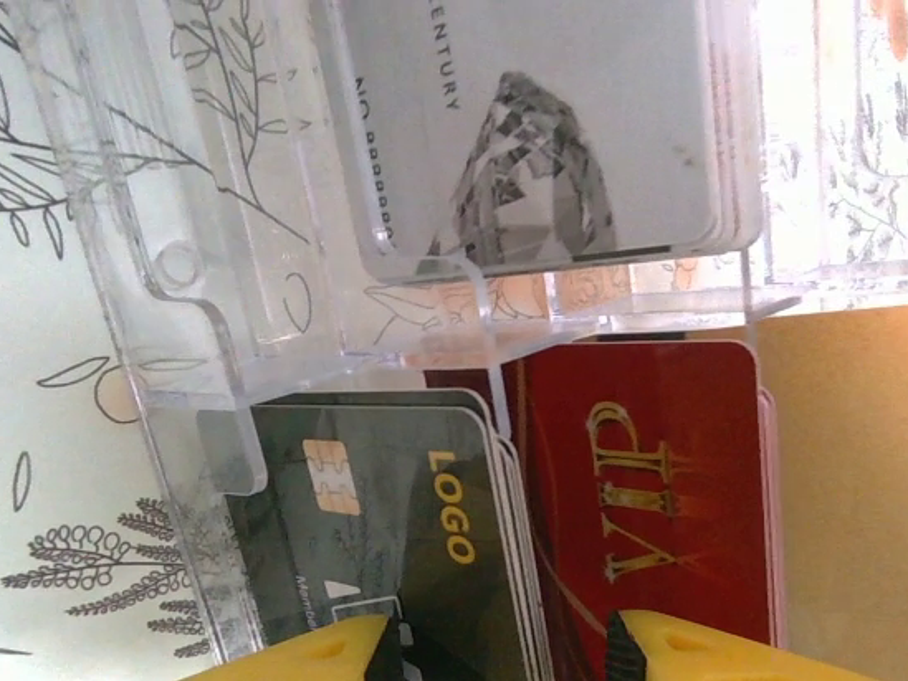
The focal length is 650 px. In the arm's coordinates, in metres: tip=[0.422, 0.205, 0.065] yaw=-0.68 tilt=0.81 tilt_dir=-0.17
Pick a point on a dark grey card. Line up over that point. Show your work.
Dark grey card: pixel (386, 529)
Where the gripper would land: (505, 642)
Error right in the picture: about -0.016 m
Error up in the picture: about 0.019 m
Picture right, in the arm's axes = (cos(yaw), sin(yaw)) = (cos(-0.68), sin(-0.68)) = (0.778, -0.629)
Picture up, in the arm's axes = (-sin(yaw), cos(yaw)) = (0.629, 0.778)
Move = error right * picture right + error up * picture up = -0.016 * (0.778, -0.629) + 0.019 * (0.629, 0.778) = (0.000, 0.025) m
Goal = tip + move = (0.422, 0.205) + (0.000, 0.025) = (0.422, 0.230) m
Length of the move = sqrt(0.000^2 + 0.025^2) = 0.025 m
Lined up already (within 0.02 m)? 0.025 >= 0.02, so no
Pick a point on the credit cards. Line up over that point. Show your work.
Credit cards: pixel (462, 498)
Where the gripper would land: (505, 642)
Error right in the picture: about -0.013 m
Error up in the picture: about 0.026 m
Picture right, in the arm's axes = (cos(yaw), sin(yaw)) = (cos(-0.68), sin(-0.68)) = (0.778, -0.629)
Picture up, in the arm's axes = (-sin(yaw), cos(yaw)) = (0.629, 0.778)
Move = error right * picture right + error up * picture up = -0.013 * (0.778, -0.629) + 0.026 * (0.629, 0.778) = (0.006, 0.028) m
Goal = tip + move = (0.422, 0.205) + (0.006, 0.028) = (0.428, 0.233) m
Length of the move = sqrt(0.006^2 + 0.028^2) = 0.029 m
Lined up already (within 0.02 m)? 0.029 >= 0.02, so no
